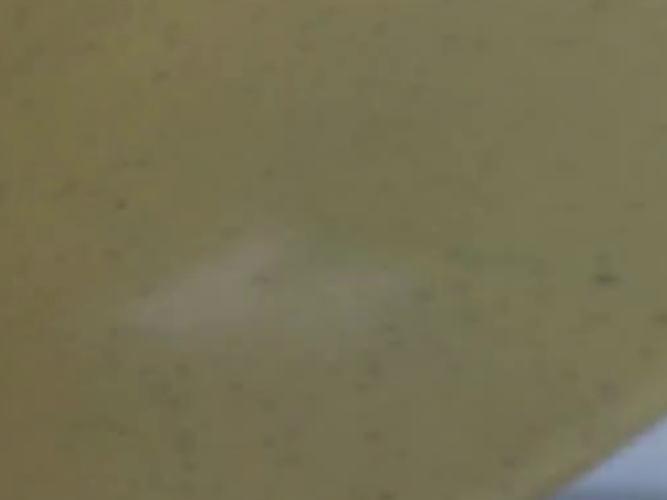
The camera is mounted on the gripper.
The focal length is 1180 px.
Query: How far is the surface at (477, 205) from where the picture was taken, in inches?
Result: 4.8
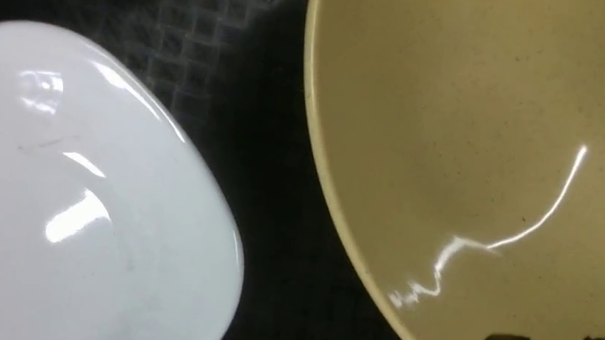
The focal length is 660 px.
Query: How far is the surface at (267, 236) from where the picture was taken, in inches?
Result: 9.9
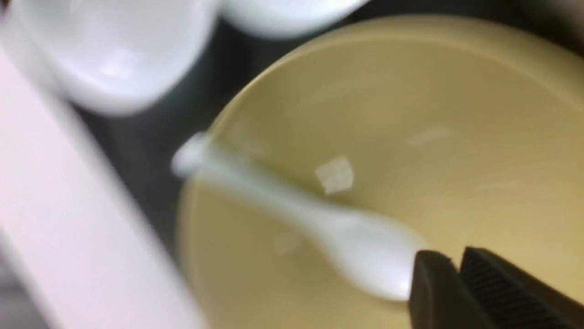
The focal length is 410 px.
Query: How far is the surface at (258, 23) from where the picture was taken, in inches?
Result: 9.9
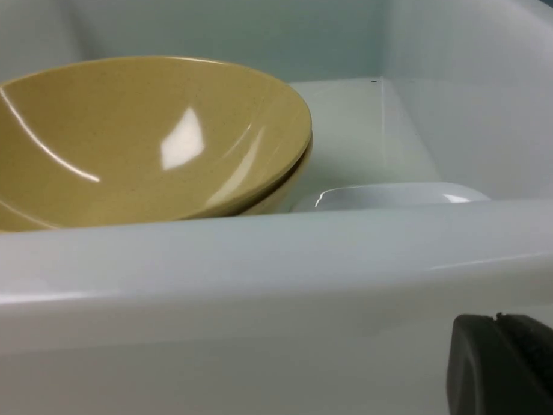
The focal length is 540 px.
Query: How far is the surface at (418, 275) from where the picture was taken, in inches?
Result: 5.6
